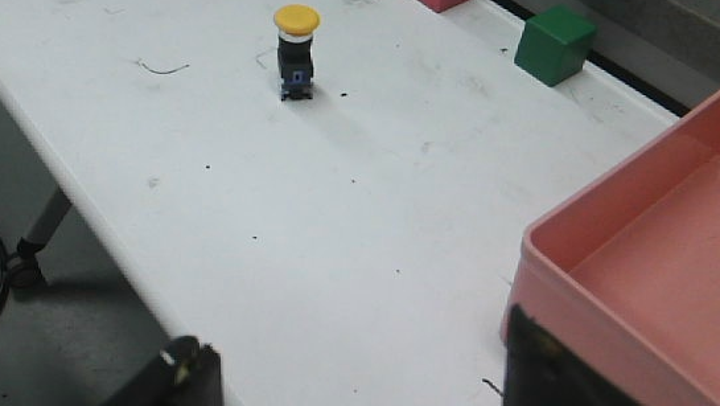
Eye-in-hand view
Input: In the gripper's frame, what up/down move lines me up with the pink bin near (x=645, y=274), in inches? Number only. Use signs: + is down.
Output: 5.9
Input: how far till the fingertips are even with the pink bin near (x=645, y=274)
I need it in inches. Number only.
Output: 13.2
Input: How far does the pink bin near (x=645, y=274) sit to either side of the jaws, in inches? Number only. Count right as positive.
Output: 8.4
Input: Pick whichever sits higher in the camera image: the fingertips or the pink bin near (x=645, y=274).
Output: the pink bin near (x=645, y=274)
